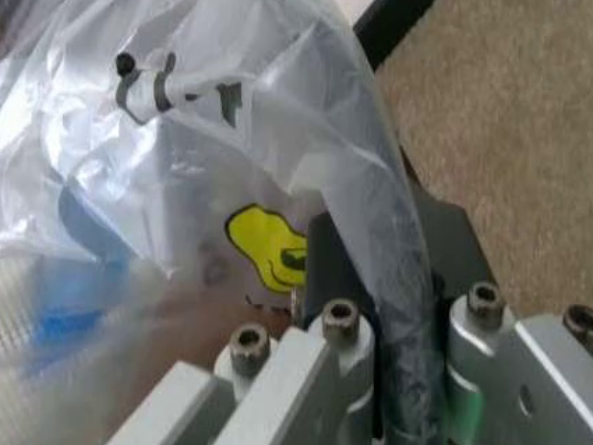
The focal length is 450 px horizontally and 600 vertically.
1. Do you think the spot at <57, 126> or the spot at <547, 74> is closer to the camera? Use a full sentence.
Between the spot at <57, 126> and the spot at <547, 74>, the one closer to the camera is the spot at <57, 126>.
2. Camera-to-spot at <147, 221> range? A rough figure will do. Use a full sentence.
The range from the camera to the spot at <147, 221> is 6 in.
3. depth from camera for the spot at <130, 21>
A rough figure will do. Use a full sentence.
Along the camera's viewing axis, the spot at <130, 21> is 5 in out.
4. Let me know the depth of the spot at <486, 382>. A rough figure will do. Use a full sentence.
The distance between the camera and the spot at <486, 382> comes out to 3 in.
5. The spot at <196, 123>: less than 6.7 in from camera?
Yes
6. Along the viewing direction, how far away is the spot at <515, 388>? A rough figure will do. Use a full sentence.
The camera is separated from the spot at <515, 388> by 3 in.
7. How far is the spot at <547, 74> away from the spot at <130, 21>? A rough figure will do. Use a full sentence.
A string stretched from the spot at <547, 74> to the spot at <130, 21> would measure 13 in.
